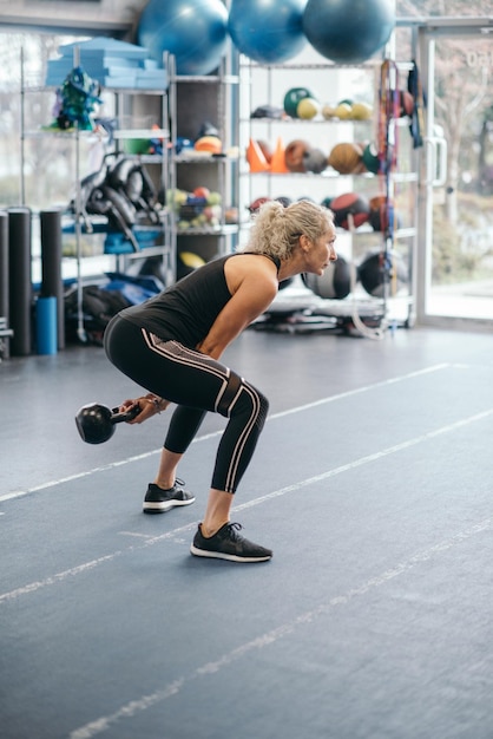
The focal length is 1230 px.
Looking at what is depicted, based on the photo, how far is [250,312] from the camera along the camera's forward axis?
4.26m

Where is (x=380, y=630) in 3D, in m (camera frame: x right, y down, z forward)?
(0.40, 0.78, 3.70)

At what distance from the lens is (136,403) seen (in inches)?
173

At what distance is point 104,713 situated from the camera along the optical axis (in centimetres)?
314

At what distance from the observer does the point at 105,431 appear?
4.44 metres

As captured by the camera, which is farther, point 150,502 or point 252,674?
point 150,502

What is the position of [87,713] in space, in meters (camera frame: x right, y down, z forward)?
(-0.40, 0.87, 3.13)

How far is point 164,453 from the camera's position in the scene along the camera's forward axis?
4.92m

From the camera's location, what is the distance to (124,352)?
14.3ft

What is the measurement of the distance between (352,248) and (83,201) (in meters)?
2.62

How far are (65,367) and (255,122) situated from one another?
2993mm

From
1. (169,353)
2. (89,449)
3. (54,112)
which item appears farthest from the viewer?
(54,112)

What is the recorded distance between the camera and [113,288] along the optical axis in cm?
923

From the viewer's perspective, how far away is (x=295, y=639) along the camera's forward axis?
3643 mm

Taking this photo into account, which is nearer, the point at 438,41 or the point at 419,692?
the point at 419,692

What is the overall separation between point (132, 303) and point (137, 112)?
1927 mm

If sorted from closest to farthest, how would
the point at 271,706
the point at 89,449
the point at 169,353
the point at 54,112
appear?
the point at 271,706
the point at 169,353
the point at 89,449
the point at 54,112

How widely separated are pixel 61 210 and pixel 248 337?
1750 mm

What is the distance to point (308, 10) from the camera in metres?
8.84

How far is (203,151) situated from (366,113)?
4.35 feet

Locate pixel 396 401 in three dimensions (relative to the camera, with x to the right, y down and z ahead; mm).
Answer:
(873, 188, 7156)

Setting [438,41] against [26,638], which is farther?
[438,41]

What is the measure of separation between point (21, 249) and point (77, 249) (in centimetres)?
46
